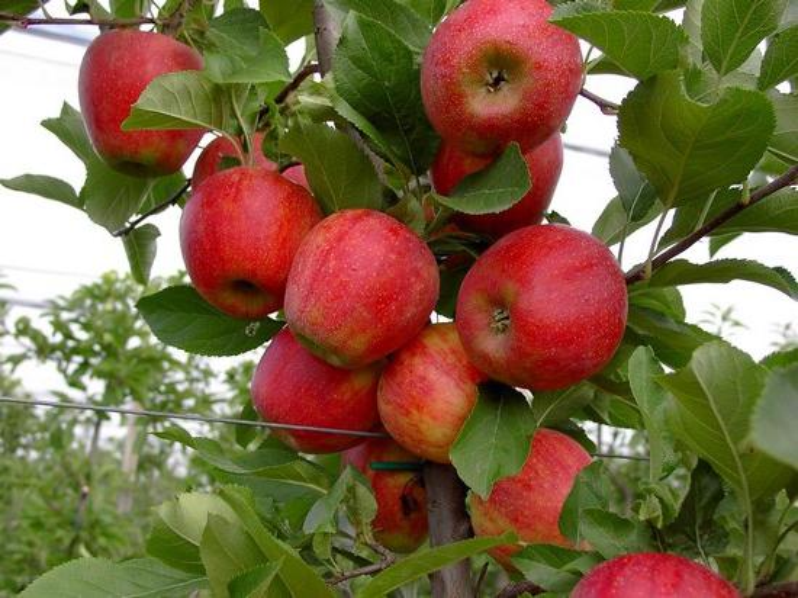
(1) Depth reading at the spot at pixel (424, 279), in mm? Leave out the unit.
Solution: 739
(2) Measure how far the ripe red apple at (543, 308) and the red and yellow apple at (314, 396) are from each other. In mm, please. Leave out the unit.
Solution: 132
(3) How far is the twig at (153, 211) from where the picture was taken, in mm? Leave out the unit.
Solution: 943
(4) Judging from the image, how far is the green leaf at (694, 137) from the spot at pixel (296, 491), in mm? Leave out the unit.
Solution: 261
(5) Depth to the ripe red apple at (543, 308), please. In mm, please. Leave out the unit.
Solution: 710
(6) please estimate depth for the red and yellow apple at (314, 396)
In mm, please. Leave out the unit.
Solution: 780
(7) At what distance from the camera does the spot at pixel (379, 237) appear, in mm? Leave out the unit.
Solution: 733
